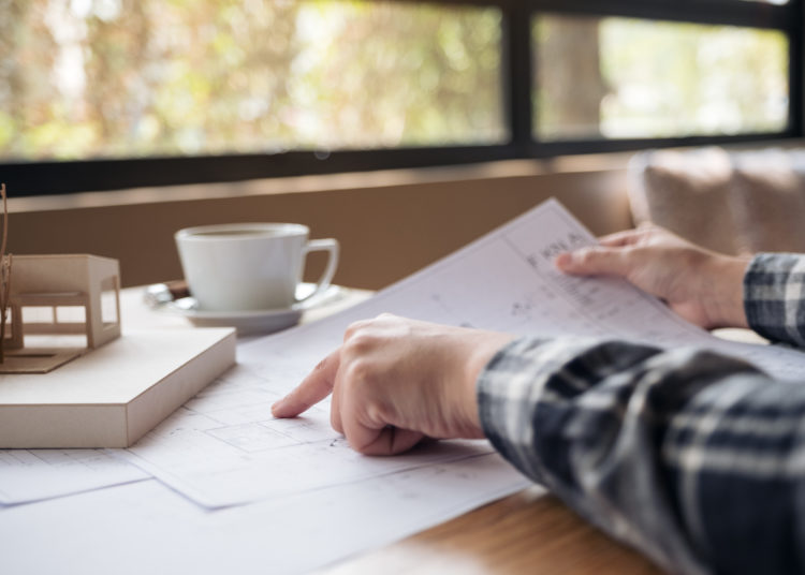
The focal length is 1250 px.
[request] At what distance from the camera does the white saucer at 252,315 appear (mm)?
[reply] 930 mm.
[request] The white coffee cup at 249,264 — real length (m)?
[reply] 0.119 m.
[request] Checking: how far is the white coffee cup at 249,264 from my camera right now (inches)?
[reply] 37.5 in.
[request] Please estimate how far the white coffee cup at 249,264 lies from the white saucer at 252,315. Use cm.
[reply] 4.6 cm.
